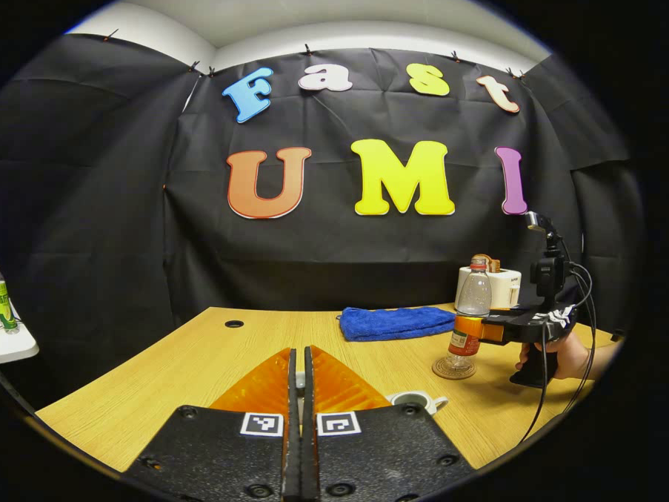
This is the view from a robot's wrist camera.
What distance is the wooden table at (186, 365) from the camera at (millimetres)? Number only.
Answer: 313
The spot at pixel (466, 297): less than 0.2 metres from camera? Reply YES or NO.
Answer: NO
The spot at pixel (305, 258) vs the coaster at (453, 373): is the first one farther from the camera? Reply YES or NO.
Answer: YES
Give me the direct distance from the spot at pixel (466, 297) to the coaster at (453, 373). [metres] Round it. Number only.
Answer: 0.16
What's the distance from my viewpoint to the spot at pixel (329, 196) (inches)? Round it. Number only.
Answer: 30
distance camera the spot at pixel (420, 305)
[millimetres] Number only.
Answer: 752
